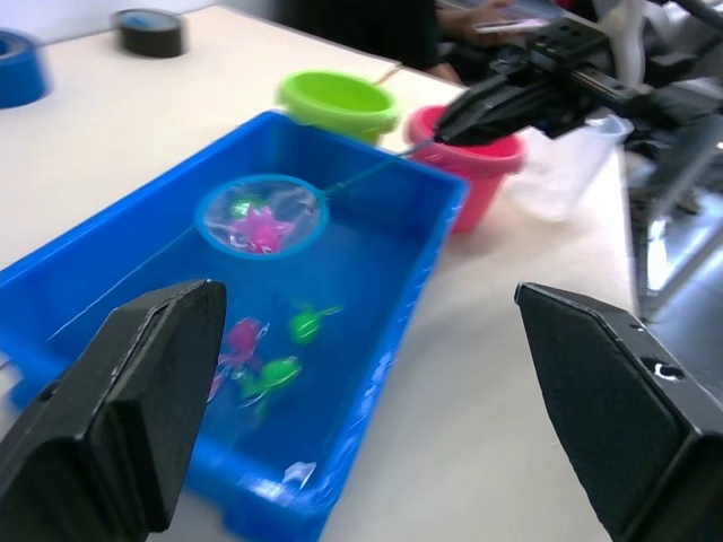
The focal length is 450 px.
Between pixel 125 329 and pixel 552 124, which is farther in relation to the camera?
pixel 552 124

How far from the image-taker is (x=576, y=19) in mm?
247

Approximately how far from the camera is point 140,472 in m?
0.061

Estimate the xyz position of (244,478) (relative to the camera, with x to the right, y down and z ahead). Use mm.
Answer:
(-43, 78, 165)

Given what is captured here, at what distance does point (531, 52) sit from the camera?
0.795 feet

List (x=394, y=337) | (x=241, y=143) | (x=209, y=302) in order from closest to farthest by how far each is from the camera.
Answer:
(x=209, y=302)
(x=394, y=337)
(x=241, y=143)

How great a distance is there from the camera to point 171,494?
6.7cm

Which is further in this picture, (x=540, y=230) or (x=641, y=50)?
(x=540, y=230)

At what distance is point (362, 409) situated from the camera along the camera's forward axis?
19.6cm

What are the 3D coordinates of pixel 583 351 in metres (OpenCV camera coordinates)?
(0.038, 0.014, 0.075)

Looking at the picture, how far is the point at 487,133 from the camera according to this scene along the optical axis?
247 mm

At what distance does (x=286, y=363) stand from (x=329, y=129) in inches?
8.57

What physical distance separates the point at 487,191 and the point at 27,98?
490mm

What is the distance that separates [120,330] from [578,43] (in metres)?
0.263

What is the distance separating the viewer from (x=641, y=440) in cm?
6.1

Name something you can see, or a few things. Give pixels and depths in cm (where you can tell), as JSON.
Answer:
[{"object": "lime green bucket", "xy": [338, 104]}, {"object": "pink bucket", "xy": [478, 168], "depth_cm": 37.3}]

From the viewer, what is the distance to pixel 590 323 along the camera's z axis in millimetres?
74

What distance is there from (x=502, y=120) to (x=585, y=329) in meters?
0.196
